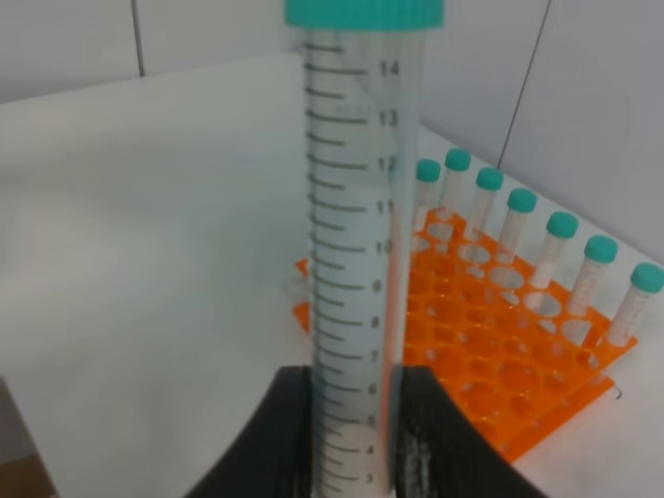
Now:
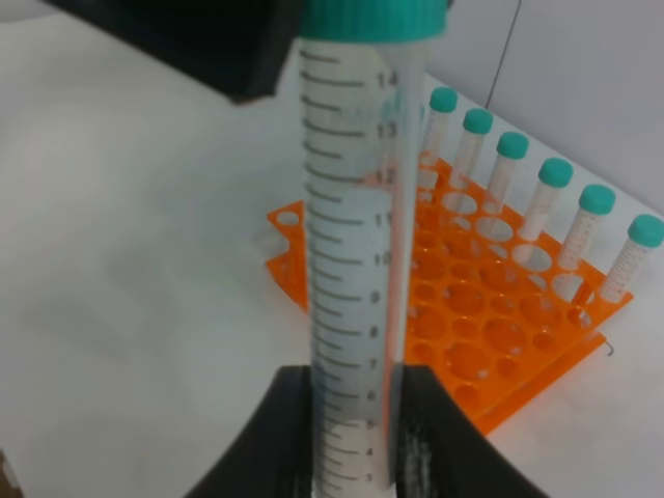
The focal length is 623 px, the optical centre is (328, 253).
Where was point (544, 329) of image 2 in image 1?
[555, 370]
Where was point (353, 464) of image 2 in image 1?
moved
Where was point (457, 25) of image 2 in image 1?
[468, 91]
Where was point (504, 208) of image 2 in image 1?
[516, 258]
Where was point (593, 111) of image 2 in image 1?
[598, 170]
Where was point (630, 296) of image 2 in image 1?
[635, 340]
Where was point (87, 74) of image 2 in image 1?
[128, 136]
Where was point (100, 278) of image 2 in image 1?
[141, 321]
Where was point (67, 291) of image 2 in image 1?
[112, 332]
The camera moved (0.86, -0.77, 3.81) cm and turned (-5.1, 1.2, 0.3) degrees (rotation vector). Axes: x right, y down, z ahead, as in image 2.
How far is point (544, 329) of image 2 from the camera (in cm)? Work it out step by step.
Match in image 1: (555, 370)
Lens distortion: small
Without the rotation = (555, 370) rotated by (5.1, -1.2, -0.3) degrees = (538, 312)
Shift in y = 312 − 329 = -17 px
Pixels from centre = 312 − 253 = 59 px
Depth = (focal length × move down − pixels from centre × move ahead) ÷ shift = (623 × (-0.77) − 59 × 3.81) ÷ (-17) = (-479.71 − 224.79) ÷ (-17) = -704.5 ÷ (-17) = 41.4 cm
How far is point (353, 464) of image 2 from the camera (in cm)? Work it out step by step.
Match in image 1: it moved, so can't triangulate
Depth by eye ≈ 10.7 cm
